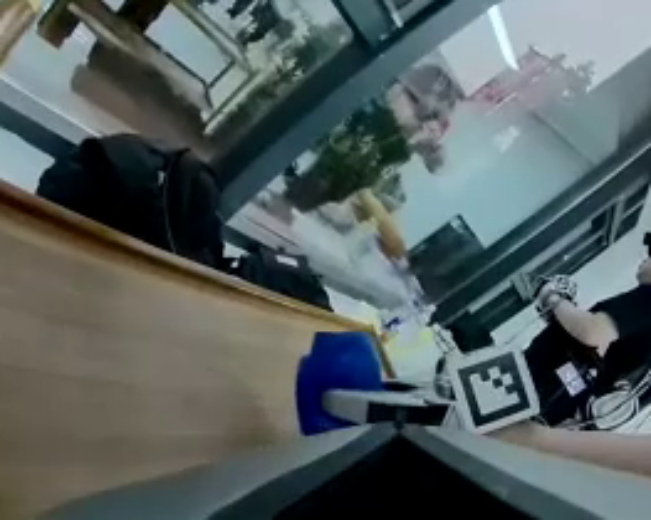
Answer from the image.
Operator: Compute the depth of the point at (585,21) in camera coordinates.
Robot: About 35.7in from the camera.
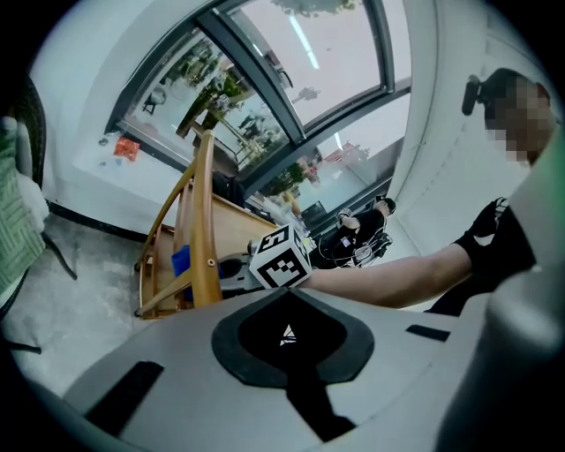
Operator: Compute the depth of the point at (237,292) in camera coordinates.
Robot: About 6.9in from the camera.
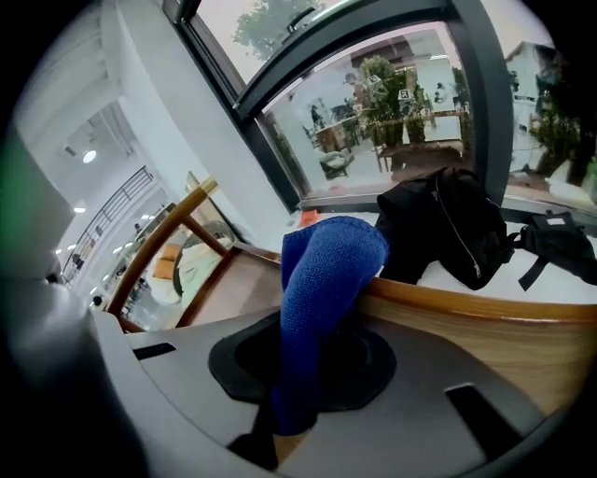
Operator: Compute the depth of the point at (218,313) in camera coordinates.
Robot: About 6.8in from the camera.
